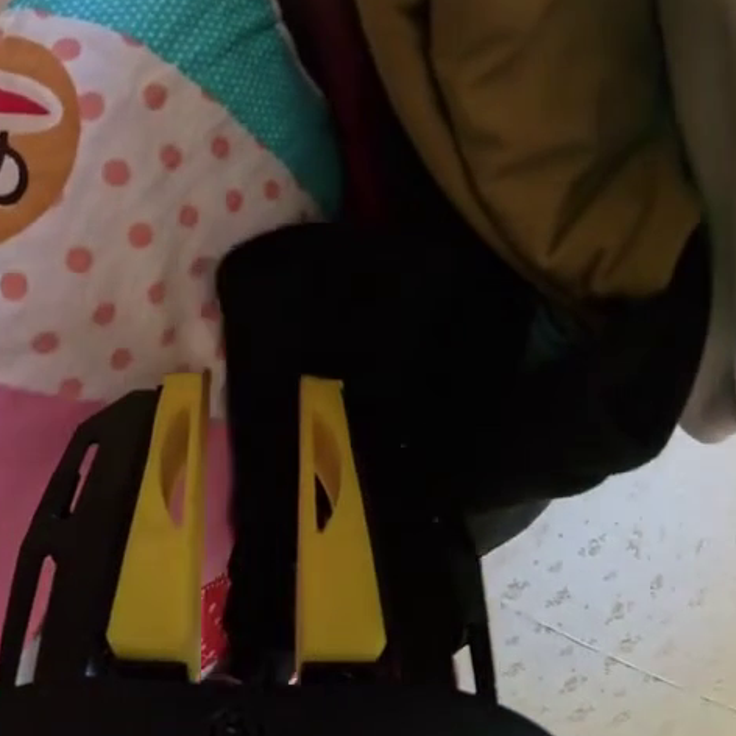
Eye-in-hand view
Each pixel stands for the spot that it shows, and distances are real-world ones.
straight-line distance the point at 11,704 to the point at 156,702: 21 mm
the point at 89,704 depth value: 38 mm
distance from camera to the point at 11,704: 34 mm
